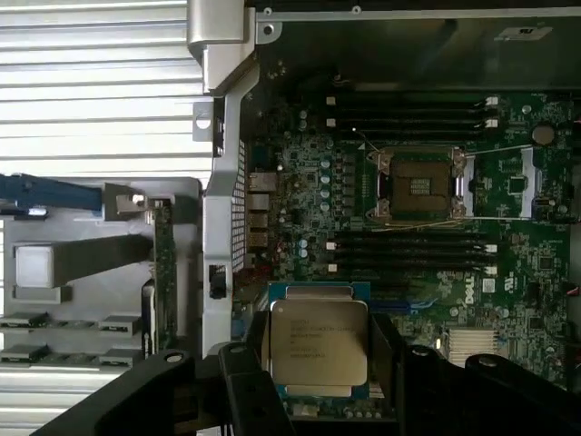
Q: please estimate depth for the cpu seen at column 318, row 347
A: approximately 13.5 cm
Q: please estimate depth for pixel column 153, row 201
A: approximately 32.8 cm
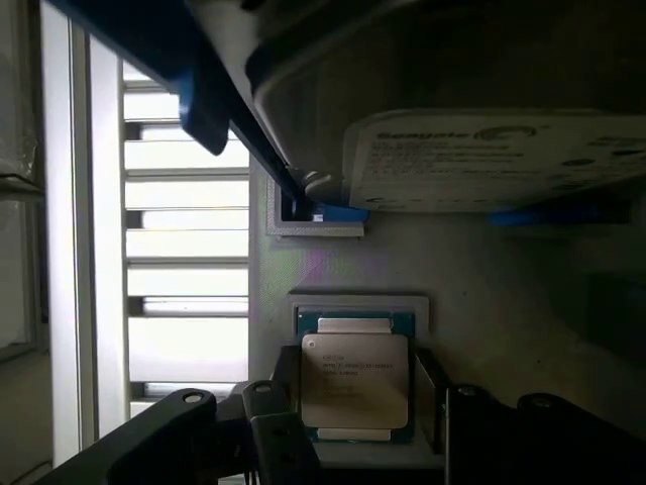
Q: please estimate depth for pixel column 175, row 368
A: approximately 18.4 cm
Q: please estimate depth for the cpu seen at column 352, row 377
A: approximately 14.4 cm
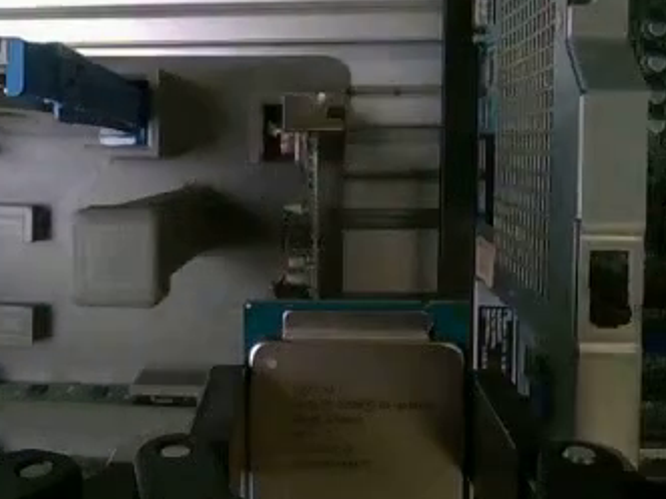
Q: please estimate depth for pixel column 348, row 79
A: approximately 36.4 cm
Q: please estimate depth for pixel column 321, row 435
A: approximately 14.5 cm
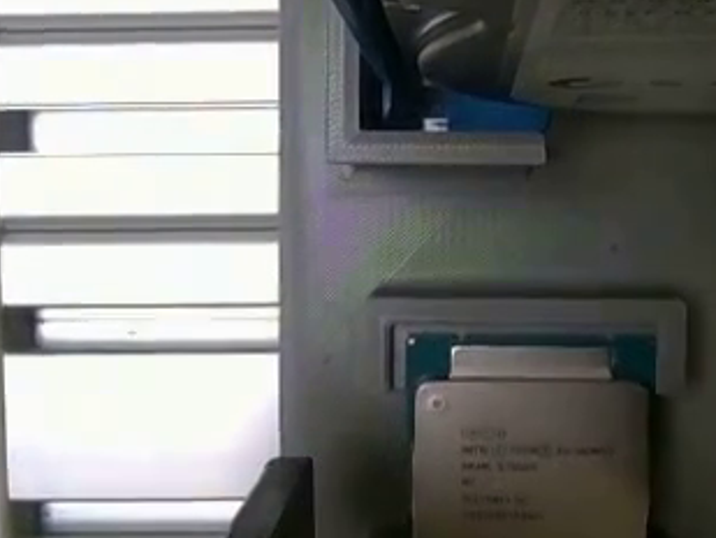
Q: please estimate depth for pixel column 529, row 481
A: approximately 16.2 cm
Q: please estimate depth for the cpu seen at column 531, row 481
A: approximately 16.2 cm
